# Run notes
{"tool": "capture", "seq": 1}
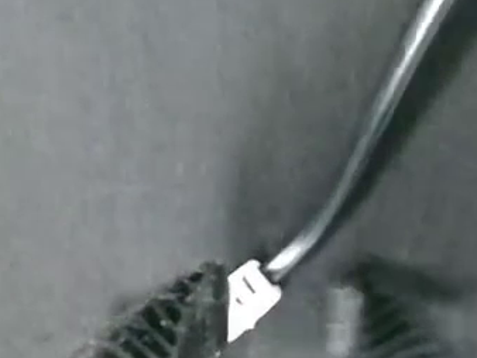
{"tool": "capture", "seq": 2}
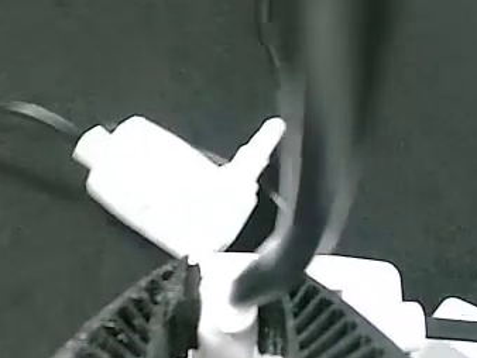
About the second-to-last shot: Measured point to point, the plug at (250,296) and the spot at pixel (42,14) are 6.2 centimetres apart.
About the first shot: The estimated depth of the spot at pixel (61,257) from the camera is 12.5 centimetres.
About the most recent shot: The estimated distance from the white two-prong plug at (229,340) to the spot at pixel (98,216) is 11.2 centimetres.
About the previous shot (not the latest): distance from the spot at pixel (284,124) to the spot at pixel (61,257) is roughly 5.1 centimetres
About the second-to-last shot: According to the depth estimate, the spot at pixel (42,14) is 11.3 centimetres from the camera.
